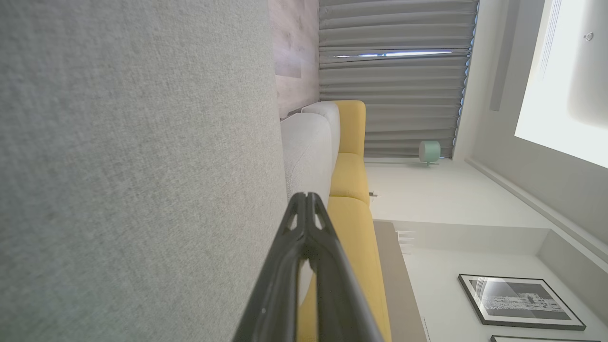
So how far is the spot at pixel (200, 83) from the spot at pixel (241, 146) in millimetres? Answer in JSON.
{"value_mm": 72}

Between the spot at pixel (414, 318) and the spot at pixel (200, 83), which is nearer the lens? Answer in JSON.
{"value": "spot at pixel (200, 83)"}

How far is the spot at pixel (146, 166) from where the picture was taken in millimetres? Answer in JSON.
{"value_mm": 122}

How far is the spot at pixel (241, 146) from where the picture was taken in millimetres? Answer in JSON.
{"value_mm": 223}

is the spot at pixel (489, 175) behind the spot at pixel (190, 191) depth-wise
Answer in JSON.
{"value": true}

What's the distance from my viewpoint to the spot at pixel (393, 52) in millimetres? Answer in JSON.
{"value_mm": 3147}

